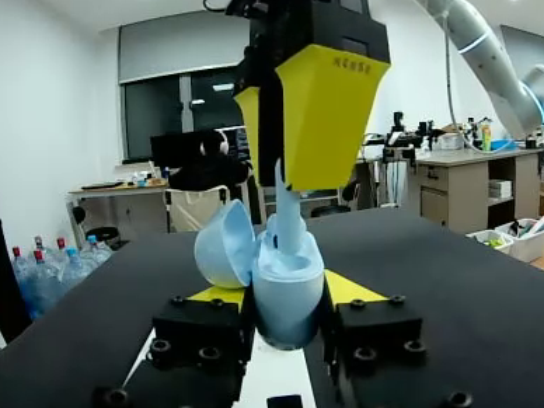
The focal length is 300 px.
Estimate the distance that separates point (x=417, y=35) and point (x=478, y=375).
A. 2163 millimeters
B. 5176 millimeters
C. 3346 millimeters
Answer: C
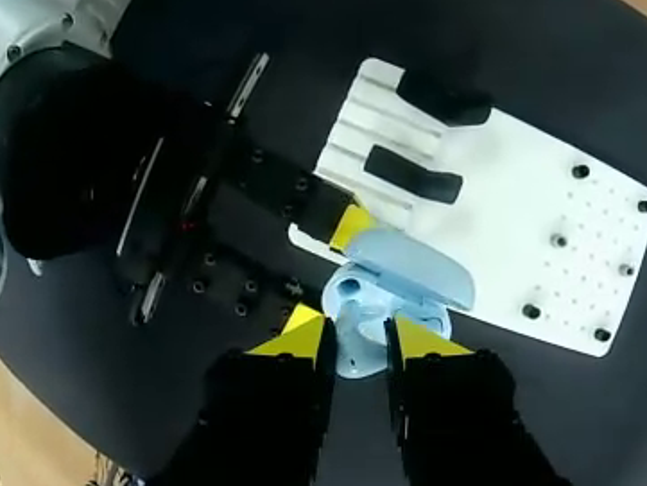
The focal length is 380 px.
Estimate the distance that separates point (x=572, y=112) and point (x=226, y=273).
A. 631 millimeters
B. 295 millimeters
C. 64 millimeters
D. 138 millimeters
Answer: B
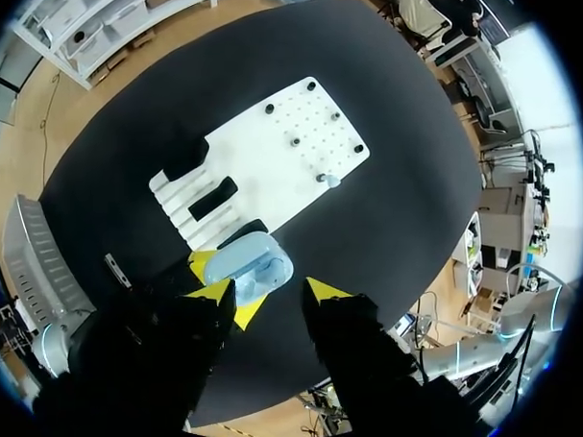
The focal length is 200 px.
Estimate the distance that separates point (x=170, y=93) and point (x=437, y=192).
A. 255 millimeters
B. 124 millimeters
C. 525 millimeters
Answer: C
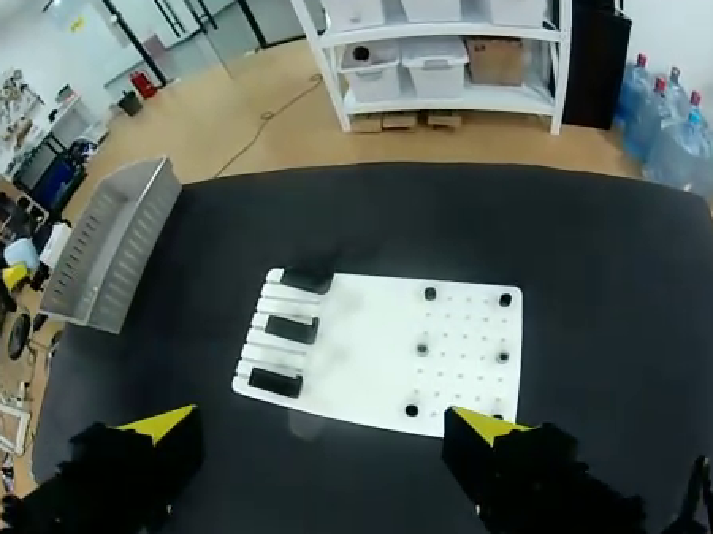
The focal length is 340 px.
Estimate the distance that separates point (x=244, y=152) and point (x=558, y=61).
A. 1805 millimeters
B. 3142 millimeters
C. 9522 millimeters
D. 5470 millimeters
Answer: A
